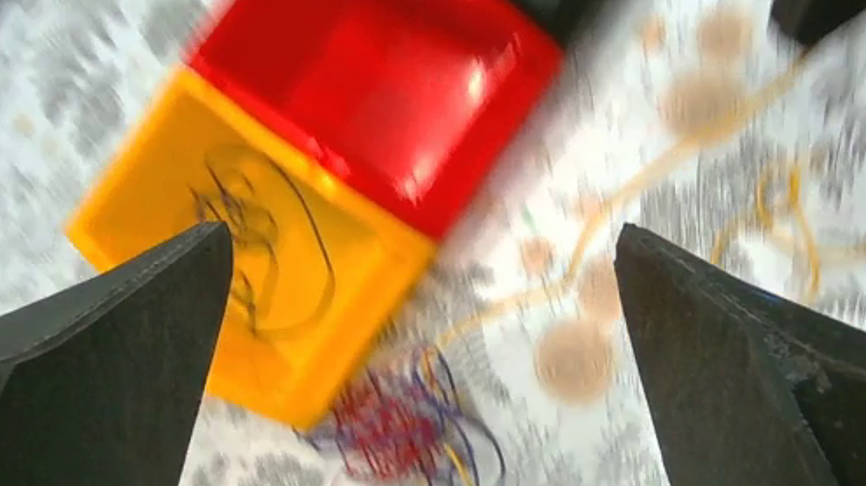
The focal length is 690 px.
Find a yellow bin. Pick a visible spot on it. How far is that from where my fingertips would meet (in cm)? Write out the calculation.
Where the fingertips would meet: at (424, 241), depth ≈ 14.9 cm
Yellow bin: at (326, 264), depth ≈ 41.0 cm
Forward = object depth − fingertip depth = 41.0 − 14.9 = 26.1 cm
Right of the fingertips ≈ -6.1 cm
Down from the fingertips ≈ 4.5 cm
Total distance = √(forward² + right² + down²) = √(26.1² + (-6.1)² + 4.5²) = 27.2 cm
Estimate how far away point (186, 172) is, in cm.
42.1
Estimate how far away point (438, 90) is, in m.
0.416
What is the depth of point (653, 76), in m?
0.370
